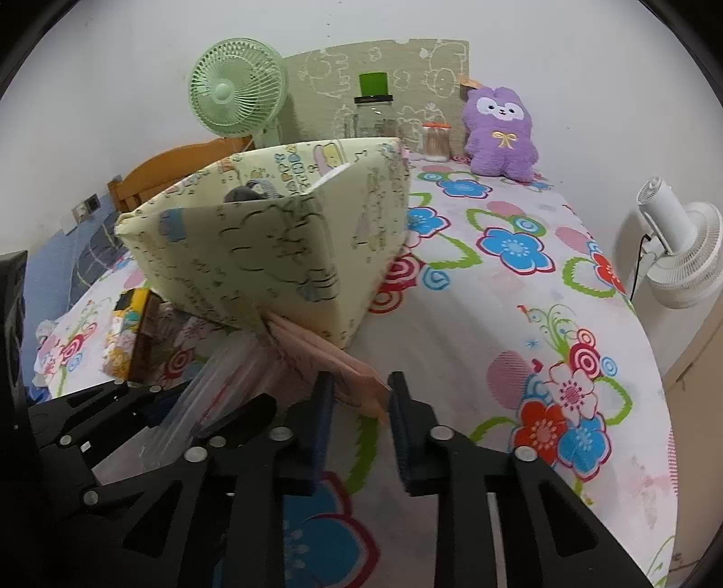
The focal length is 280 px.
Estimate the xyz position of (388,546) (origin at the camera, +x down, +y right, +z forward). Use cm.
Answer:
(10.1, 1.3, 8.7)

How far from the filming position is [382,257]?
0.189 metres

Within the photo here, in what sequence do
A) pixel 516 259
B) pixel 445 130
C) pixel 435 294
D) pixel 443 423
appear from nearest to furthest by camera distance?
pixel 443 423 < pixel 435 294 < pixel 516 259 < pixel 445 130

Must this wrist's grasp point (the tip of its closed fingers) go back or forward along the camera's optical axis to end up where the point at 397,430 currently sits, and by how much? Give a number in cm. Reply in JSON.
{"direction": "back", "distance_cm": 4.5}

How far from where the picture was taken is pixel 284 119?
574mm

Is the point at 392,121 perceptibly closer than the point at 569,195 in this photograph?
Yes

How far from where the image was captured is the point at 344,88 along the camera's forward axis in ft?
1.597

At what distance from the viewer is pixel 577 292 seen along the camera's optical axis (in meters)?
0.183

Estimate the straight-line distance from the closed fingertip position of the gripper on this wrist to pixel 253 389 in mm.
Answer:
59

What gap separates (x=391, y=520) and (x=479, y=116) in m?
0.561

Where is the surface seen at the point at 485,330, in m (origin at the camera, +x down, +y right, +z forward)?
(0.013, 0.082, 0.169)

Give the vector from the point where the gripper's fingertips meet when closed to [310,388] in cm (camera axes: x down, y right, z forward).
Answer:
(0.8, -2.9, 2.2)

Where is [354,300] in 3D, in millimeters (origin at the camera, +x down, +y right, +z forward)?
(-6, -3, 156)

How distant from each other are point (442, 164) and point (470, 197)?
0.179 metres

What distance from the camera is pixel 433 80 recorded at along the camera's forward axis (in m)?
0.422

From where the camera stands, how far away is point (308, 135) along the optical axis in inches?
23.36

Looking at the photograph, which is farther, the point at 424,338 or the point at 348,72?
the point at 348,72

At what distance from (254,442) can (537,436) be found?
13.3cm

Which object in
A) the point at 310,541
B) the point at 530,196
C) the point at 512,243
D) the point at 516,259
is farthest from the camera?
the point at 530,196

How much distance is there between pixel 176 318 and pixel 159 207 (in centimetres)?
10.3

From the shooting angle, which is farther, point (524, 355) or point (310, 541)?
point (524, 355)

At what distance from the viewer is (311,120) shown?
1.840 ft

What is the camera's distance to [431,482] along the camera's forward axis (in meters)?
0.063

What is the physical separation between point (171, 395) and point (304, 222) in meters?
0.109

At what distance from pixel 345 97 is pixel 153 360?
63.5cm

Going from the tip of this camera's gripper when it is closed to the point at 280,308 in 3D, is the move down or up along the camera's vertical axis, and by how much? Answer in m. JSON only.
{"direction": "up", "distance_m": 0.038}

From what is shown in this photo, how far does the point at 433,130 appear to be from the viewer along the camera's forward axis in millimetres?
433
